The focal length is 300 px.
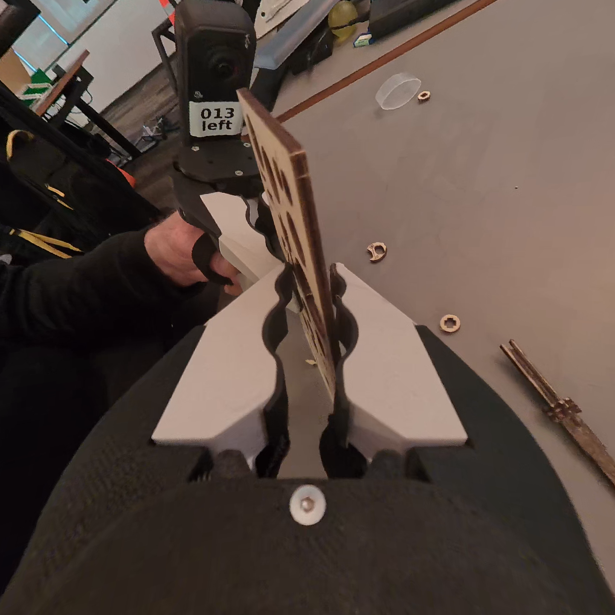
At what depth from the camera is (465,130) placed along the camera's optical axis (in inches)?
10.44

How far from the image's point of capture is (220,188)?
206 millimetres

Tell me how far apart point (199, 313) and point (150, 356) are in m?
0.075

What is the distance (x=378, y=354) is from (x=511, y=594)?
50 millimetres

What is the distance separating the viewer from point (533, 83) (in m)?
0.251

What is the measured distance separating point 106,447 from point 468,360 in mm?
188

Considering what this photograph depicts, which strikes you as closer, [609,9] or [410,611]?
[410,611]

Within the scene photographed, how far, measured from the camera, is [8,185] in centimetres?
104.1

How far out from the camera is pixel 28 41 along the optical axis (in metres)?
3.775

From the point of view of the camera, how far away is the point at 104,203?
3.547 feet

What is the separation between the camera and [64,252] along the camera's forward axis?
120.1 centimetres

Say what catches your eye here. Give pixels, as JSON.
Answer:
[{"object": "wooden parts sheet", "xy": [294, 231]}]

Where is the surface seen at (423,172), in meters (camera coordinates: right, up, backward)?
(0.106, 0.123, -0.268)

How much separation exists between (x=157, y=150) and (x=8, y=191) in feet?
7.031

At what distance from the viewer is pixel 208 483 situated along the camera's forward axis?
5.4 centimetres

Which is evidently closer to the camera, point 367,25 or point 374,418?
point 374,418

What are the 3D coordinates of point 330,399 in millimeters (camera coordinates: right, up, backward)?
(17, -66, -221)

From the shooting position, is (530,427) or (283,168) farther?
(530,427)
